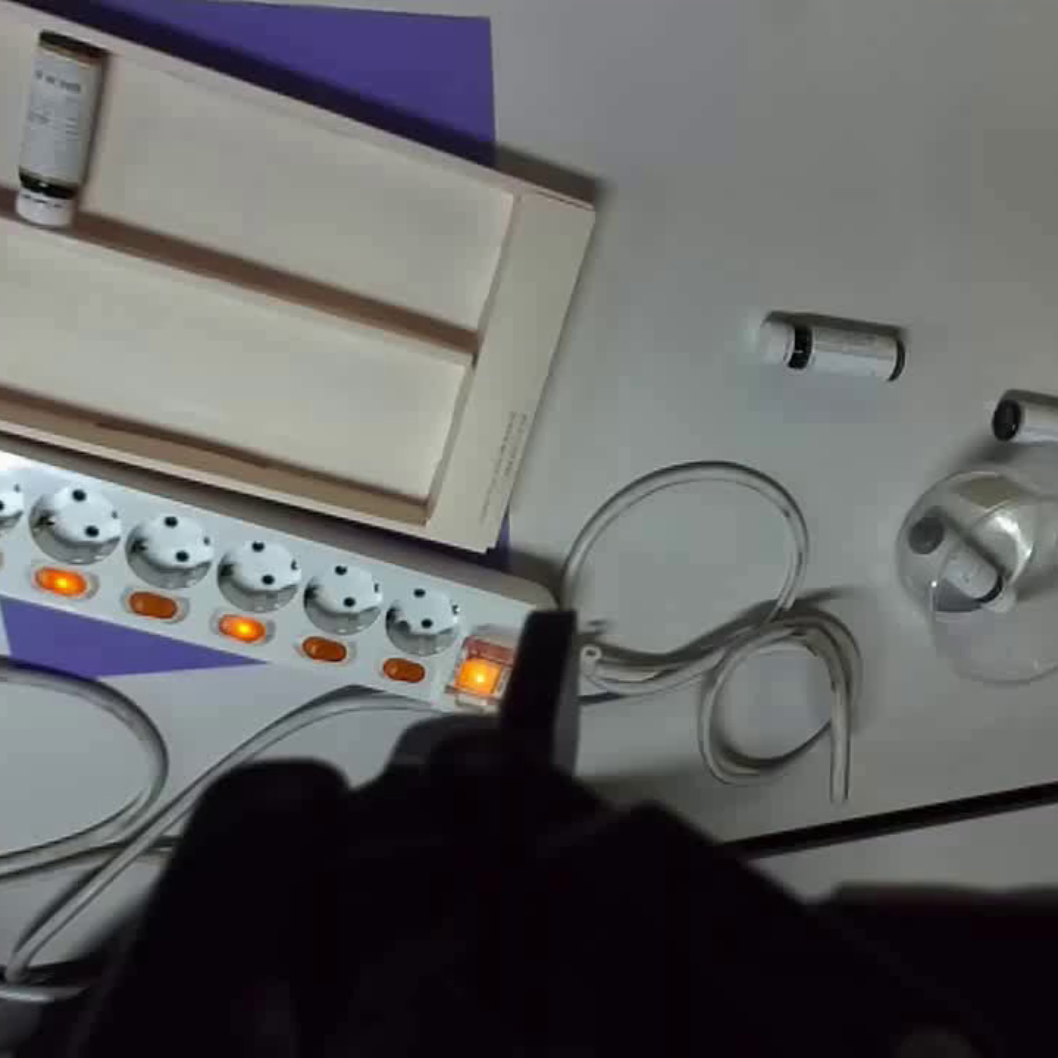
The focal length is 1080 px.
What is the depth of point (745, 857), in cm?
73.7
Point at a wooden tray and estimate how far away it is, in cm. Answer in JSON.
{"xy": [276, 332], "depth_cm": 53.4}
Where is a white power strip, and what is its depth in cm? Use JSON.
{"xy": [94, 538], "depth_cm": 53.8}
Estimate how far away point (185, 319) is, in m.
0.522
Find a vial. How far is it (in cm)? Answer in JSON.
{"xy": [851, 350], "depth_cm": 59.7}
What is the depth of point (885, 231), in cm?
59.4
